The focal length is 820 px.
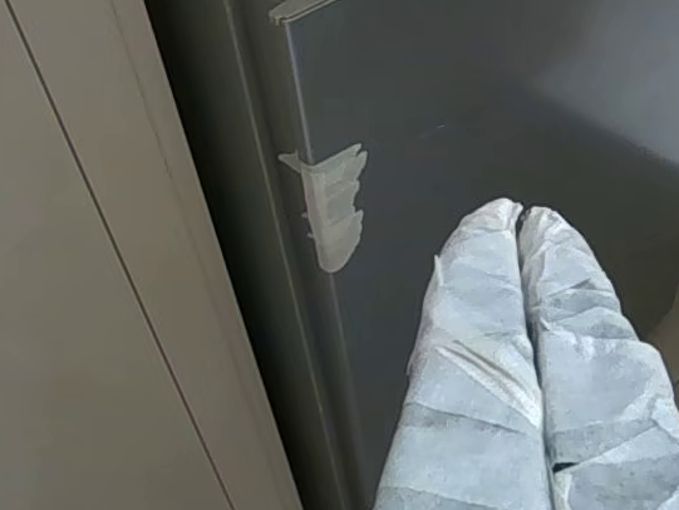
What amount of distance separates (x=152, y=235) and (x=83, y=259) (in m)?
0.05

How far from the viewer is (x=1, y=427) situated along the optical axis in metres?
0.59

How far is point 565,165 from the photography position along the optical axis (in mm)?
752

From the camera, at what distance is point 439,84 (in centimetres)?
56.6

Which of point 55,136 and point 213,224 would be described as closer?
point 55,136

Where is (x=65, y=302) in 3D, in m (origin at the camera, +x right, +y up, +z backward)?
(-0.176, -0.031, -0.568)

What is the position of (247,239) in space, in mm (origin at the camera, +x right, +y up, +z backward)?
(-68, 12, -650)

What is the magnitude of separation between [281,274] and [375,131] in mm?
155

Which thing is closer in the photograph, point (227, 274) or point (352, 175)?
point (352, 175)

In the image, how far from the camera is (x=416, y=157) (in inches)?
23.23

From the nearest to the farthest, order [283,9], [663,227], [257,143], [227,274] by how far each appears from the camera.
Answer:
[283,9] < [257,143] < [227,274] < [663,227]

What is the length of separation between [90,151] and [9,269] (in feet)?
0.28

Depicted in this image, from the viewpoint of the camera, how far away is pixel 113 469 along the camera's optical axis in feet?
2.26

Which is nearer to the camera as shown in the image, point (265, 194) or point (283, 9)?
point (283, 9)

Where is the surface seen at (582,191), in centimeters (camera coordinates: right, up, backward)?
(24.2, 6.4, -80.7)

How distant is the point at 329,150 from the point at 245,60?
0.237ft

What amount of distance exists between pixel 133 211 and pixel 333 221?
5.09 inches

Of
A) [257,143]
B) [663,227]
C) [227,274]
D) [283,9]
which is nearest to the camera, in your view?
[283,9]

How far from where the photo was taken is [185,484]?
30.08 inches

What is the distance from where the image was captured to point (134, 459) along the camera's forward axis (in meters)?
0.70

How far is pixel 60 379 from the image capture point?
60.0cm

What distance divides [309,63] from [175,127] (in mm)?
121

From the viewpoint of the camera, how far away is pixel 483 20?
0.56 meters
